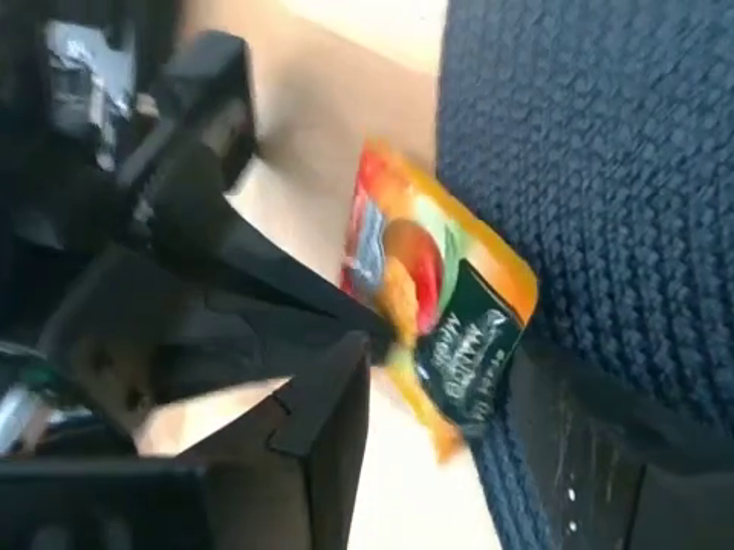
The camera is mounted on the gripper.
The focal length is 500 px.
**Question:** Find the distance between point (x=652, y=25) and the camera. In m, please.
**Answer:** Depth: 0.081 m.

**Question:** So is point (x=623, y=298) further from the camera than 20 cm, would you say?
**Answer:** No

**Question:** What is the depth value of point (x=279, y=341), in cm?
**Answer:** It's 13.5 cm away.

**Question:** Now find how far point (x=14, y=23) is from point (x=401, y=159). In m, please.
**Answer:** About 0.091 m apart.

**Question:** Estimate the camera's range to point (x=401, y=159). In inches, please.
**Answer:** Roughly 5.1 in from the viewpoint.

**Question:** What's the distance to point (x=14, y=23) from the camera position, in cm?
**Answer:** Depth: 11.3 cm.

